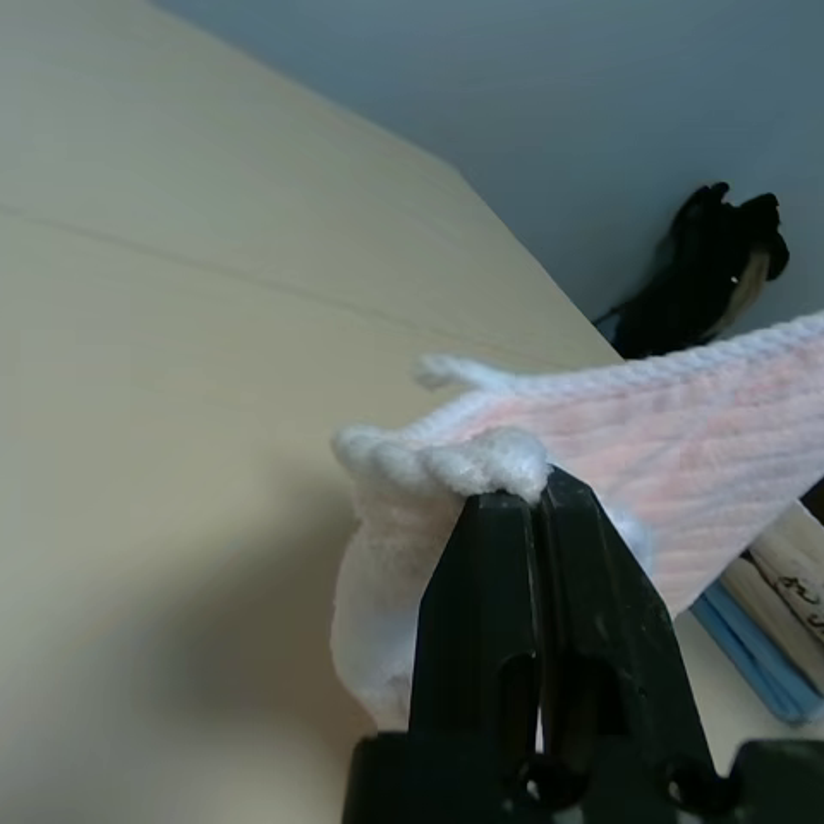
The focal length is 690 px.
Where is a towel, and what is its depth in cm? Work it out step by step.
Location: (781, 687)
Opposite edges: (744, 676), (775, 646)
Apparent size = √((775 − 744)² + (676 − 646)²) = 43 px
Physical size ≈ 3.0 cm
Depth = focal length × physical size / apparent size = 690 × 3.0 / 43 = 48.1 cm
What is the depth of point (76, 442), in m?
0.28
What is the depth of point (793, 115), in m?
1.62
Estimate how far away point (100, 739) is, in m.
0.20
